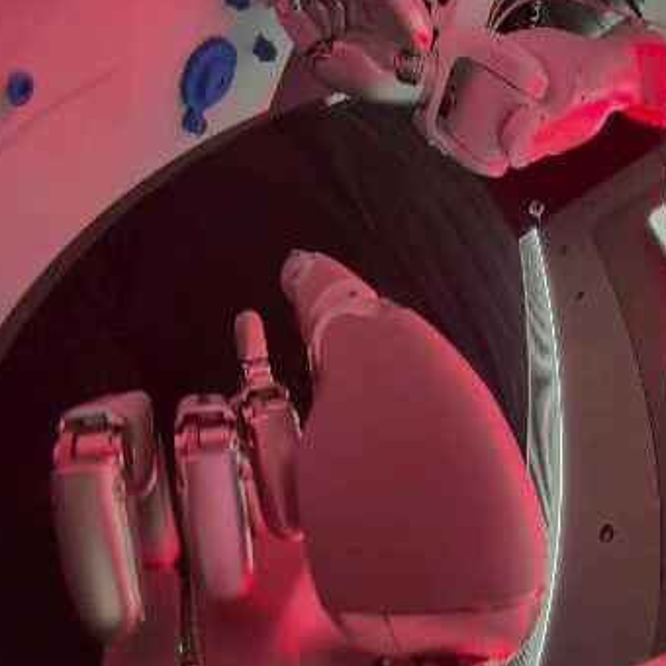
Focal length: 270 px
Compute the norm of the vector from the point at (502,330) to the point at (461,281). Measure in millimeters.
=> They're about 427 mm apart.
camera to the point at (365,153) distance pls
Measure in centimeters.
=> 112.0 cm.
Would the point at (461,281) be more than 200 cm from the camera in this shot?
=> No
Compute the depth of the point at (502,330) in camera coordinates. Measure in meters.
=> It's about 1.389 m away.
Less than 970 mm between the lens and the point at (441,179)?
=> No
